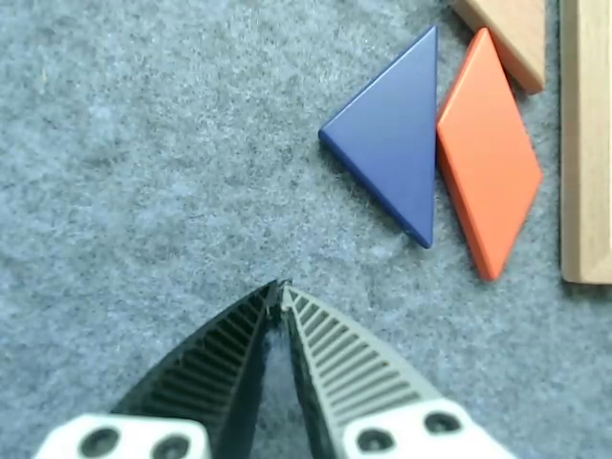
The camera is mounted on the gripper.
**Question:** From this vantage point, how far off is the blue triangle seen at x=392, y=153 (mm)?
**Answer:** About 125 mm.

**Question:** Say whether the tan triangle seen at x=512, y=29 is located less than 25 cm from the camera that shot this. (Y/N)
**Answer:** Y.

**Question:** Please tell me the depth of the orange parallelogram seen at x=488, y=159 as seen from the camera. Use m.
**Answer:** About 0.127 m.

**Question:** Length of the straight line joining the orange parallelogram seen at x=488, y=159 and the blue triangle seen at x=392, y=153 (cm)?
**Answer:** About 2.8 cm.

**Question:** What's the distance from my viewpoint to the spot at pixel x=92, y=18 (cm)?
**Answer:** About 13.1 cm.

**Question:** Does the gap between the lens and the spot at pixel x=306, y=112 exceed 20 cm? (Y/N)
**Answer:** N.

